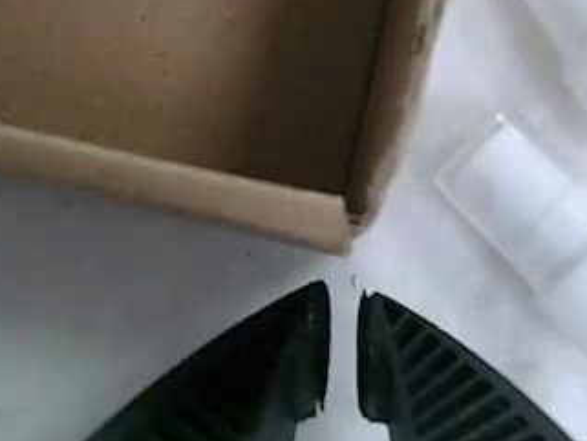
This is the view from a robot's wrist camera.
**Which has the larger depth value, point 536,107 or point 185,427?**
point 536,107

**Report the depth value at point 432,141.**
16.0 cm

**Please report the distance between the lens and point 53,279.**
16.0 cm

**Say whether point 117,77 is located less than 8 cm from the camera that shot this.**
no

